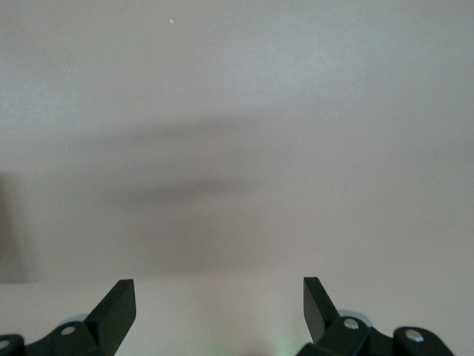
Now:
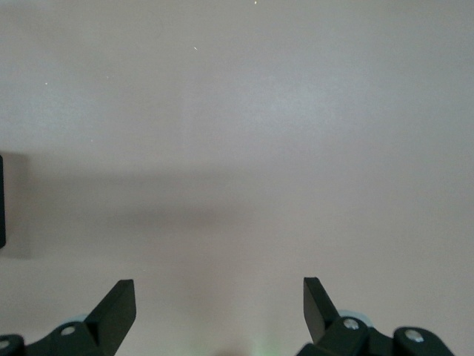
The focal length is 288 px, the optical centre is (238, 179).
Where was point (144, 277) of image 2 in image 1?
[150, 292]
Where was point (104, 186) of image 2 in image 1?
[90, 200]
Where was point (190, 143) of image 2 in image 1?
[181, 142]
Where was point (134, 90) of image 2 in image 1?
[105, 85]
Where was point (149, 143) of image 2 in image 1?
[132, 147]
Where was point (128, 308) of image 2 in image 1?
on the gripper
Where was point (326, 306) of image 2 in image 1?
on the gripper
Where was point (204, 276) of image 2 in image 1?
[216, 285]
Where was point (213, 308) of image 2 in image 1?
[229, 316]
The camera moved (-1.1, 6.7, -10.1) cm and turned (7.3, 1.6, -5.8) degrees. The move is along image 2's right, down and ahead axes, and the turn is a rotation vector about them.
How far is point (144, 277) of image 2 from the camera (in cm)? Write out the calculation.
Match in image 1: (150, 292)
Lens distortion: small
Corrected for the turn = (150, 292) rotated by (-7.3, -1.6, 5.8) degrees = (122, 327)
Disparity in y = 327 − 277 = 50 px
Pixels from centre = 327 − 179 = 148 px
Depth = (focal length × move down − pixels from centre × move ahead) / disparity = (288 × 6.7 − 148 × (-10.1)) / 50 = (1929.6 − (-1494.8)) / 50 = 3424.4 / 50 = 68.5 cm
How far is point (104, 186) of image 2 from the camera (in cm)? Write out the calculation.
Match in image 1: (90, 200)
Lens distortion: small
Corrected for the turn = (90, 200) rotated by (-7.3, -1.6, 5.8) degrees = (74, 222)
Disparity in y = 222 − 186 = 36 px
Pixels from centre = 222 − 179 = 43 px
Depth = (focal length × move down − pixels from centre × move ahead) / disparity = (288 × 6.7 − 43 × (-10.1)) / 36 = (1929.6 − (-434.3)) / 36 = 2363.9 / 36 = 65.7 cm
